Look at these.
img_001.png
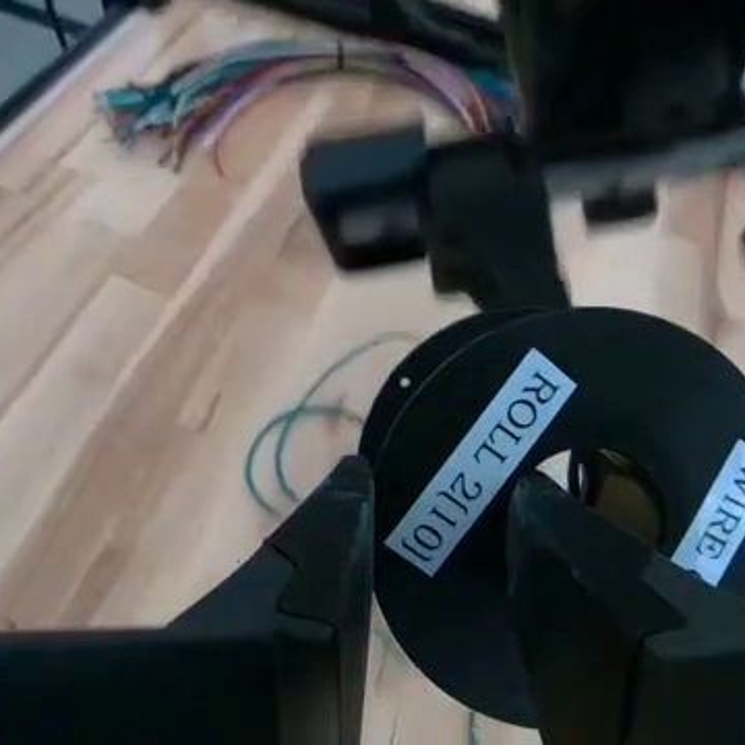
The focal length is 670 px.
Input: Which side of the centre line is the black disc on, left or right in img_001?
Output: Right
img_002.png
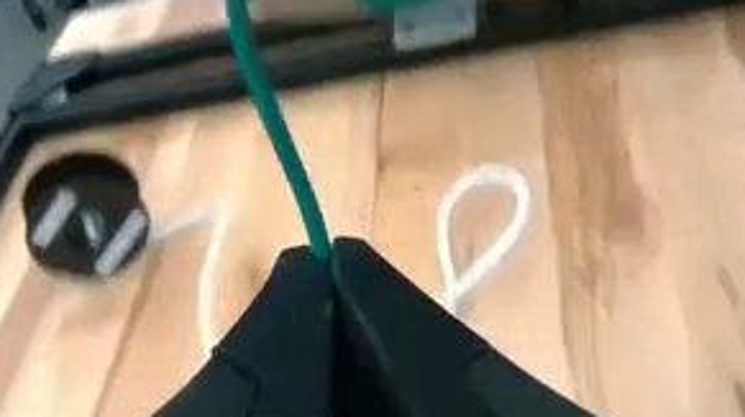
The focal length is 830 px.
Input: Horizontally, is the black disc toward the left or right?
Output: Left
